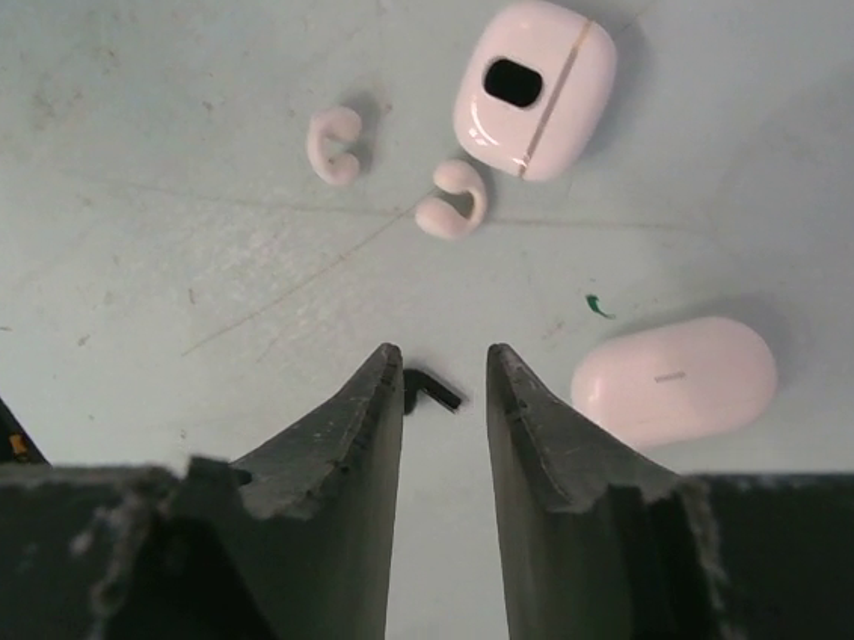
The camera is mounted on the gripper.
The distance from the camera to the white charging case at [534, 92] is 19.9 cm.
Width-wise, the white charging case at [534, 92] comes in at 4.4 cm.
